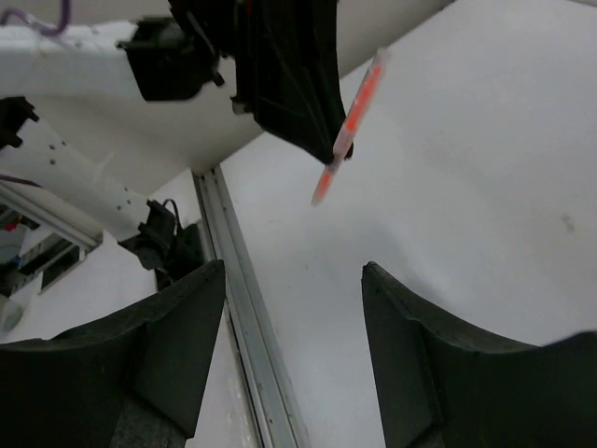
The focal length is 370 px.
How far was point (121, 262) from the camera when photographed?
2.593 ft

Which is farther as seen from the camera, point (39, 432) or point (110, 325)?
point (110, 325)

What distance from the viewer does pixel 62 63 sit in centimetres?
33.9

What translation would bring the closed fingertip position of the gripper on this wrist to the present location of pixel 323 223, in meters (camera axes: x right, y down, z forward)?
(0.033, -0.016, 0.446)

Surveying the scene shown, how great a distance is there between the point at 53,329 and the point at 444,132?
0.87 meters

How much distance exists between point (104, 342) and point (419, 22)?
946mm

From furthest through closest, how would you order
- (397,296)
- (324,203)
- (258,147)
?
(258,147) → (324,203) → (397,296)

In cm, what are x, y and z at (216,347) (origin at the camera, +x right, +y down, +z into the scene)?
(-13.2, 18.5, 53.6)

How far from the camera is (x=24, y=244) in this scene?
110.6 centimetres

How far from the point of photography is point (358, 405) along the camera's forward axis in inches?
16.25

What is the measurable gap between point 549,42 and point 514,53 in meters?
0.05

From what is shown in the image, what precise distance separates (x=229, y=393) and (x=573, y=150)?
551mm

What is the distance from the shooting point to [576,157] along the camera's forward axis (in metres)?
0.46

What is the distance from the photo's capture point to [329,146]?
0.837 feet

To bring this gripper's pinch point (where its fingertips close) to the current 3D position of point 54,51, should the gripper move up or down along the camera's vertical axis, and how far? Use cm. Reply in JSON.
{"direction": "up", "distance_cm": 17.5}

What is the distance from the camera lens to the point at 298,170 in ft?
2.29

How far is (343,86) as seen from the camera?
0.79 metres

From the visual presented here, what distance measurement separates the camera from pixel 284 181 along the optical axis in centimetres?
70.0

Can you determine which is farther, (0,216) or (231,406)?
(0,216)

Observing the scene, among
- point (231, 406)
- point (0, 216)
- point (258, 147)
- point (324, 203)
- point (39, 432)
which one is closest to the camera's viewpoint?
point (39, 432)

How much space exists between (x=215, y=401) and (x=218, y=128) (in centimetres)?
57.5

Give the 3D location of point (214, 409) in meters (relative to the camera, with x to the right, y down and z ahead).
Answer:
(-0.123, 0.249, 0.483)

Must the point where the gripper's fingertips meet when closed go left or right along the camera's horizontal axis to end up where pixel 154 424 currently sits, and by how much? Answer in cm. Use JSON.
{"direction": "left", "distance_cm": 2.9}

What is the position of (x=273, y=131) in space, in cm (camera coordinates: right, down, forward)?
(-2.6, -7.1, 29.0)

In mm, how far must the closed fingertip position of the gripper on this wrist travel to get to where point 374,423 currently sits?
328

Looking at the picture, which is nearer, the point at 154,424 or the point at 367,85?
the point at 154,424

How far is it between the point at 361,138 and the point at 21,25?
0.49m
